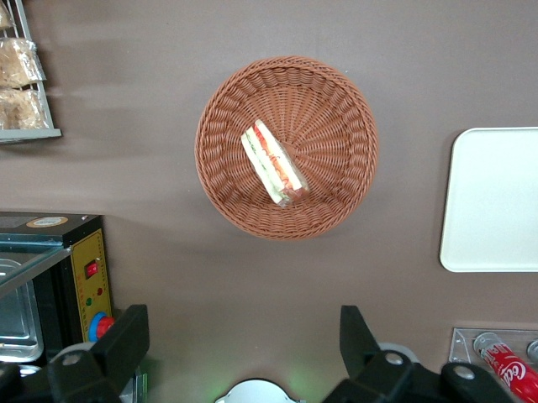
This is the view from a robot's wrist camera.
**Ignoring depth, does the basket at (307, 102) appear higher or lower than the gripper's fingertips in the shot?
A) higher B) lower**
A) higher

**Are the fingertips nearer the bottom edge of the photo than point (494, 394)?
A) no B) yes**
A) no

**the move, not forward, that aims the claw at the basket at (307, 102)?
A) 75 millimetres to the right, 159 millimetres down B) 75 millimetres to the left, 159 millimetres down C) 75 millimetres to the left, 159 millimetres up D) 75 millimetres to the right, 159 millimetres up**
D) 75 millimetres to the right, 159 millimetres up

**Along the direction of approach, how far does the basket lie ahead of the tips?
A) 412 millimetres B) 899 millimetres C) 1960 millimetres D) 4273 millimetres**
A) 412 millimetres

